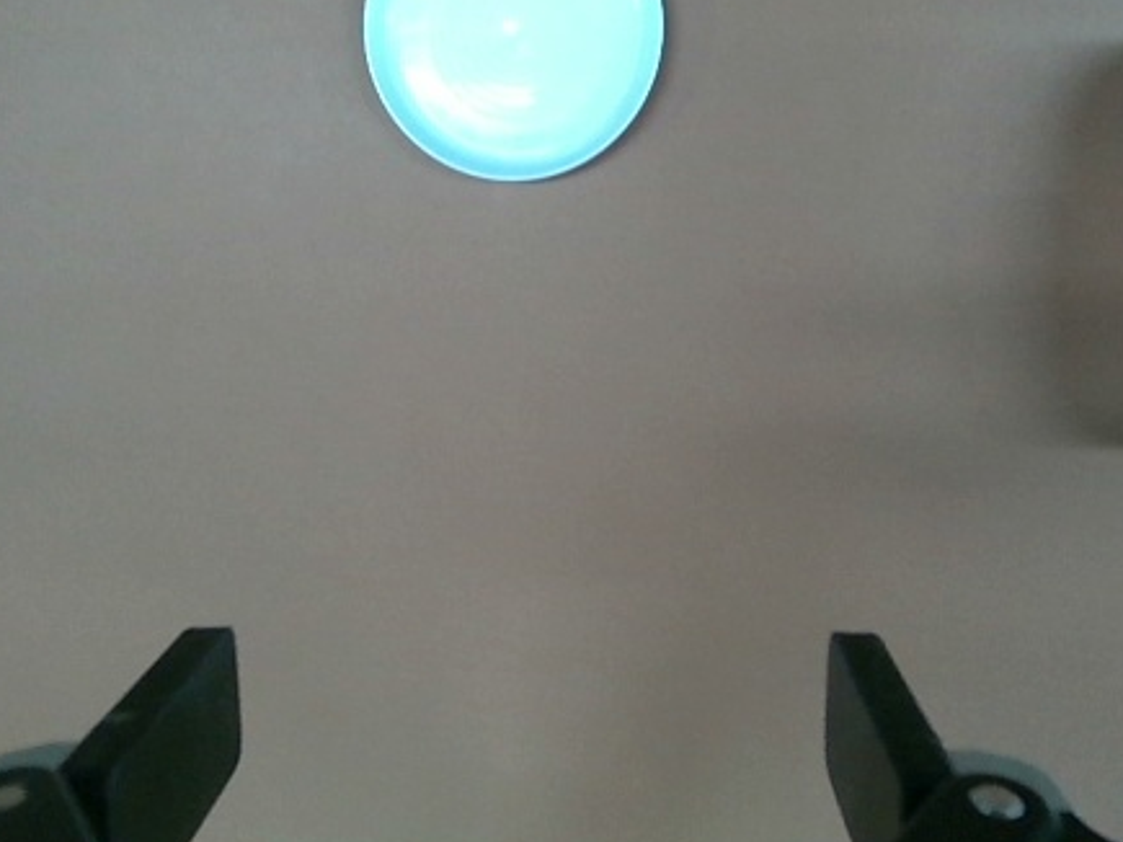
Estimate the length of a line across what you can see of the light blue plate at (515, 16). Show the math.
True span ≈ 18.4 cm
Opposite edges: (365, 25), (662, 25)
Span in the image = 662 - 365 = 297 px
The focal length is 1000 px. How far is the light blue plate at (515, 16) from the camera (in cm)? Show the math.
Distance = focal length × true span / span in the image = 1000 × 18.4 / 297 = 62.0 cm
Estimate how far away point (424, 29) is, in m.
0.626
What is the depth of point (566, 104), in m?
0.630
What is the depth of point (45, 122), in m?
0.654
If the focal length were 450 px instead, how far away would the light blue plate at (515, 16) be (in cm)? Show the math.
Distance = focal length × true span / span in the image = 450 × 18.4 / 297 = 27.9 cm
